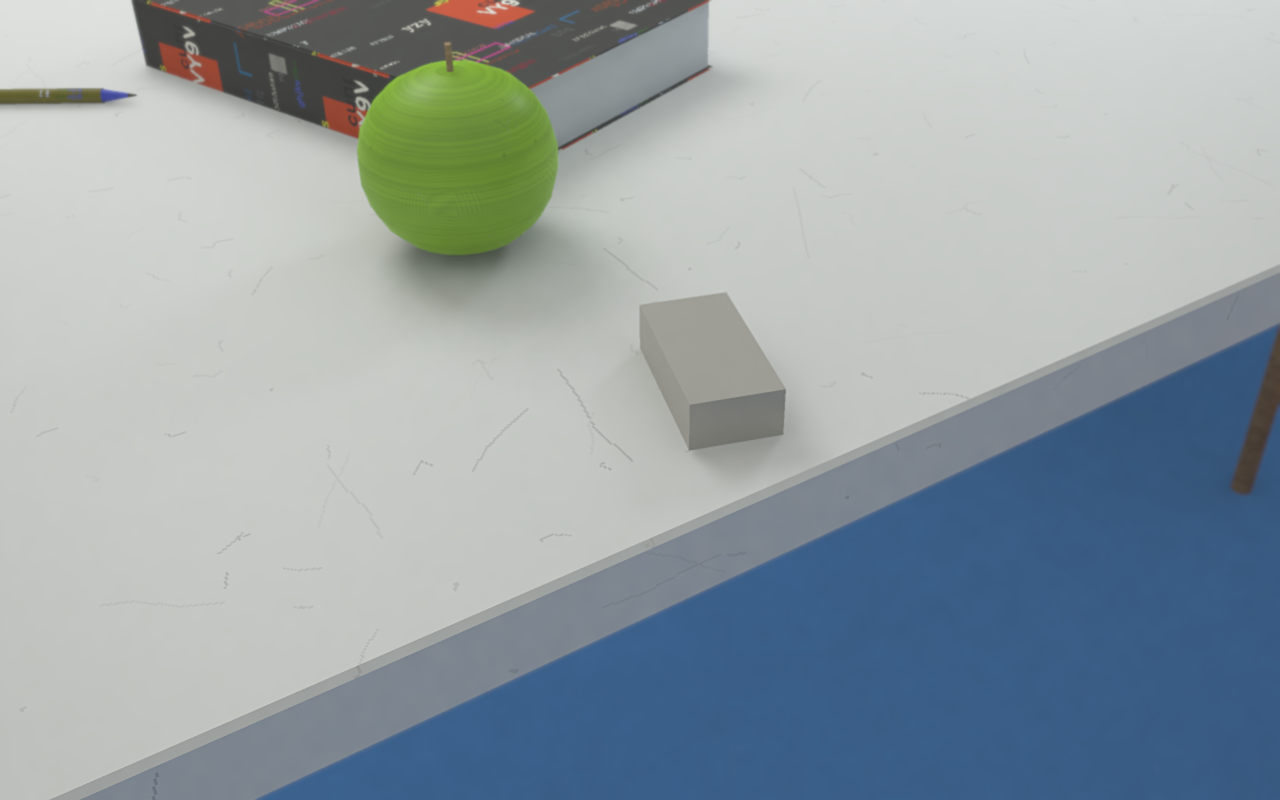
At what distance from the camera does the spot at (993, 512) appear? Around 1849 millimetres.
In this picture, how far from the camera is the block at (711, 371)? Around 426 millimetres.
Range to the spot at (508, 121)? Around 486 millimetres.
What's the camera depth reading for the spot at (773, 322)? Around 482 millimetres.
So how far is the block at (711, 371) from the spot at (993, 512)? Around 1503 millimetres.
what depth is the spot at (383, 468) at Around 416 millimetres.
